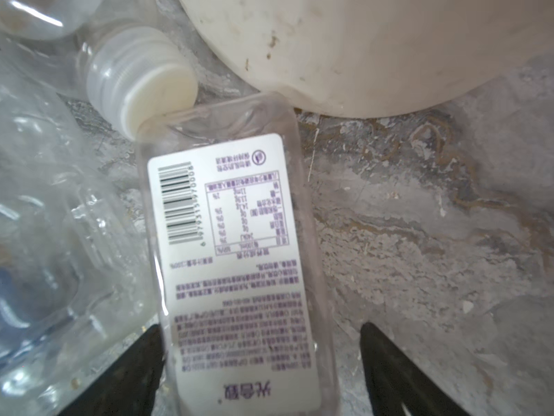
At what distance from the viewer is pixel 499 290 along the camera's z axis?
0.416 feet

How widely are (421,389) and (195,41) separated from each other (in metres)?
0.167

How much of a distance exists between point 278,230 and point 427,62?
6.8 cm

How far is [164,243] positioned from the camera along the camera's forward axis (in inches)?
3.51

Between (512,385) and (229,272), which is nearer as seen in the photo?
(229,272)

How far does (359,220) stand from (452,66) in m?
0.070

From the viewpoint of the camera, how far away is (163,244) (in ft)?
0.292

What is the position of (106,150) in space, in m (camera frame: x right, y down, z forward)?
(-0.097, -0.030, 0.125)

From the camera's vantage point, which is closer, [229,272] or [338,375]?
[229,272]

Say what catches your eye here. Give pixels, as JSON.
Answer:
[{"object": "flat clear bottle", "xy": [233, 252]}]

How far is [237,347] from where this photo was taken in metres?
0.090

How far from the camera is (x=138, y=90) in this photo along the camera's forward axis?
0.267 ft

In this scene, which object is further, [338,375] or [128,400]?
[338,375]

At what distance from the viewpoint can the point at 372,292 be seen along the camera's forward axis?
126 millimetres

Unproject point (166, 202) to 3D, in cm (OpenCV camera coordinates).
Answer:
(-4.4, -0.2, 8.9)

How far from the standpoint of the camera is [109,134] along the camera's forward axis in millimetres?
125

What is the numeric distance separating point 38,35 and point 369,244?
170 millimetres

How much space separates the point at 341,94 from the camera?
0.322 feet
